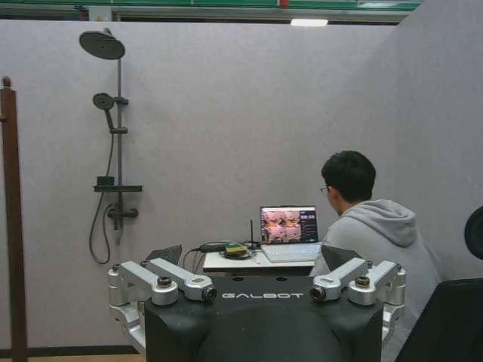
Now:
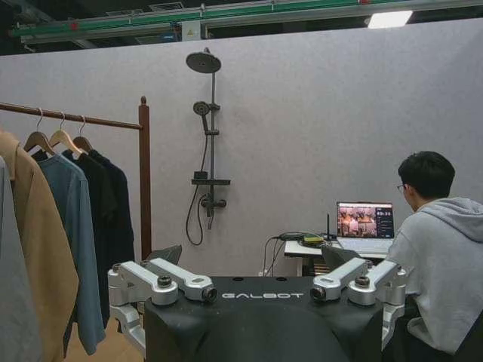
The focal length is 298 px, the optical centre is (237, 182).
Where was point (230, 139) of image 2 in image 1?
[141, 139]
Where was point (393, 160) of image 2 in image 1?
[315, 161]
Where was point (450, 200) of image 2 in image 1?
[374, 203]
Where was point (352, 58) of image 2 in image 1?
[273, 55]
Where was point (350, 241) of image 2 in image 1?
[275, 249]
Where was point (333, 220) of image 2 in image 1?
[256, 226]
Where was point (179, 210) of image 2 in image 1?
[80, 224]
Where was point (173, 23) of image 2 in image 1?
[79, 6]
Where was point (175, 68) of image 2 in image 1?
[71, 52]
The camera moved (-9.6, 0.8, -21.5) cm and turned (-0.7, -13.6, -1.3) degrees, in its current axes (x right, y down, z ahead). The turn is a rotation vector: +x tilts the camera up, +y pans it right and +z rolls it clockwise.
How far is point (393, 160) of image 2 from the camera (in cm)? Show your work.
Match in image 1: (315, 161)
Lens distortion: small
With the camera's turn undone = (315, 161) rotated by (0.7, 13.6, 1.3) degrees = (398, 158)
Disparity in x = 398 - 393 = 5 px, too small to triangulate
Depth by eye ≈ 202.3 cm
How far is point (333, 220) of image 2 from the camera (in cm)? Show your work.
Match in image 1: (256, 226)
Lens distortion: small
With the camera's turn undone = (256, 226) rotated by (0.7, 13.6, 1.3) degrees = (328, 225)
Disparity in x = 328 - 333 = -5 px, too small to triangulate
Depth by eye ≈ 211.4 cm
